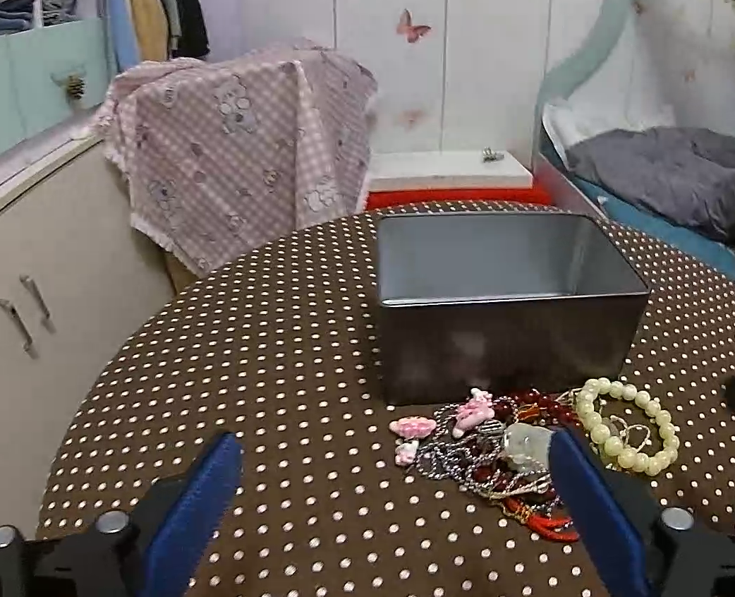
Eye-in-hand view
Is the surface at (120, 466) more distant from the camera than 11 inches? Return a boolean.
false
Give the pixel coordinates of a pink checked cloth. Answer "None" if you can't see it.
(245, 154)
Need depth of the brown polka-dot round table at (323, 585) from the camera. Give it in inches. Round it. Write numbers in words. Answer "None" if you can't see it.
six inches
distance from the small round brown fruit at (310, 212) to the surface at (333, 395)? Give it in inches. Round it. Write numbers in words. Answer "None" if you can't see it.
None
